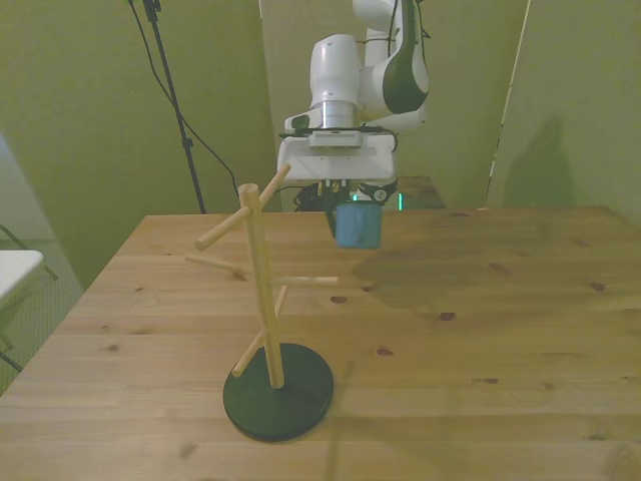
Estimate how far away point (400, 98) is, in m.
0.69
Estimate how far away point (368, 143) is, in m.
0.68
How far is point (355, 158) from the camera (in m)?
0.67
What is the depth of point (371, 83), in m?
0.71
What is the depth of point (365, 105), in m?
0.72
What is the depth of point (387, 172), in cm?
66.9
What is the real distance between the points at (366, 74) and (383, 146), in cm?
15.3
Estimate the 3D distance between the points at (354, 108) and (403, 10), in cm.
24.5
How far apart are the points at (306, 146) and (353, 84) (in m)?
0.13
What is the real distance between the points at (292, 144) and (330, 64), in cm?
14.5
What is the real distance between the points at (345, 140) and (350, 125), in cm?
2.7
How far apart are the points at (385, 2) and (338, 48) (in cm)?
18.8
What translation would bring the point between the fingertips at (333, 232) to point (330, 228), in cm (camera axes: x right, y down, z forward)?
-0.5, -0.7, -1.0
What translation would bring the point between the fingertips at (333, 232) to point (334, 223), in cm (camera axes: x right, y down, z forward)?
0.1, -1.5, -1.0
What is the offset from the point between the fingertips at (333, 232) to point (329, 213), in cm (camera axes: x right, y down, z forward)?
-0.7, -3.2, -0.9
